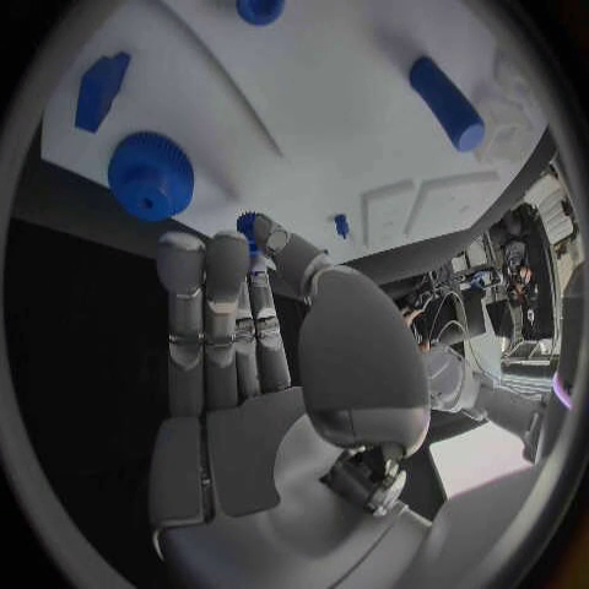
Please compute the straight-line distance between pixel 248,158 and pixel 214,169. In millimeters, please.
25 mm
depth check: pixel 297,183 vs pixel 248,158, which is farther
pixel 297,183
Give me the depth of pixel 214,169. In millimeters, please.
94 mm
